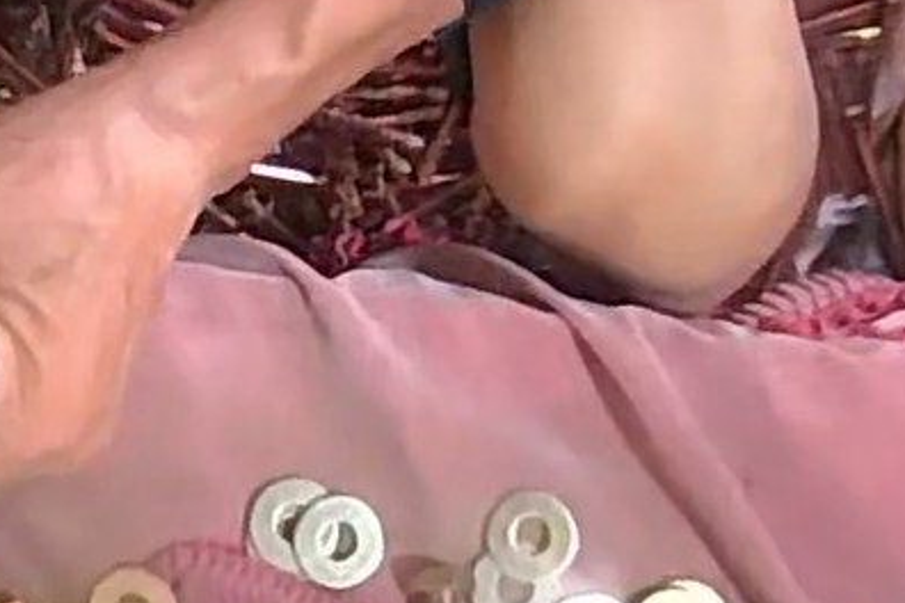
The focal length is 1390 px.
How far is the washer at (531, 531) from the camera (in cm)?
39.5
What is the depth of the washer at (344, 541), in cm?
39.4
